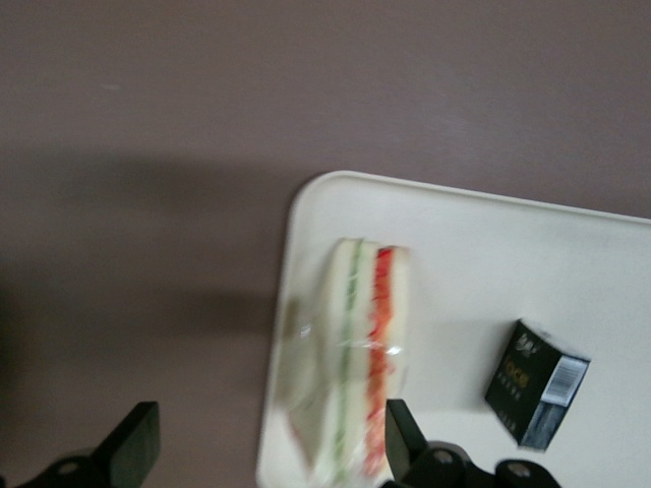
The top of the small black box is 51 mm above the tabletop.
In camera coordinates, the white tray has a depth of 292 mm.
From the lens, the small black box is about 273 mm away.
